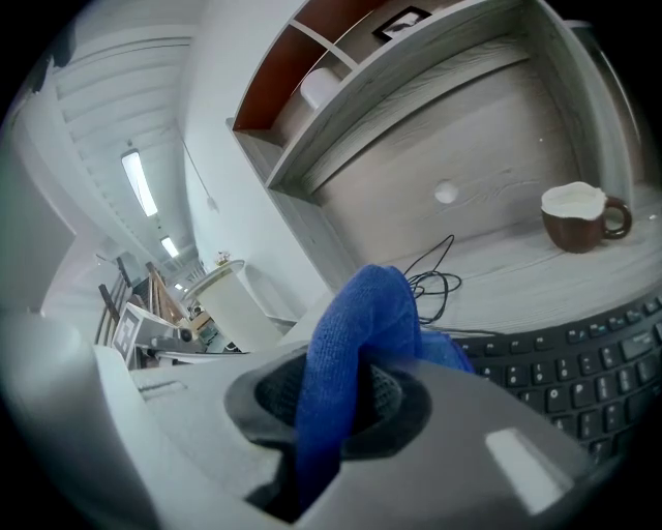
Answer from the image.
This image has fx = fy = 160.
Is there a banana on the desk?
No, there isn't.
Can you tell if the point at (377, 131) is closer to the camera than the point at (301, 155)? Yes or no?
Yes.
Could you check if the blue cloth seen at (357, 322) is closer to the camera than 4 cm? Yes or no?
No.
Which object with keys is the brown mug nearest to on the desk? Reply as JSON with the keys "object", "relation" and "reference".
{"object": "brown mug", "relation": "next to", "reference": "black keyboard"}
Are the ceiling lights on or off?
The ceiling lights are on.
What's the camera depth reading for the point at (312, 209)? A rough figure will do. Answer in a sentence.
The estimated depth of the point at (312, 209) from the camera is 43 cm.
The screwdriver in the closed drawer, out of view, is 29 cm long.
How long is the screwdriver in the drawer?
The screwdriver is 29 cm long.
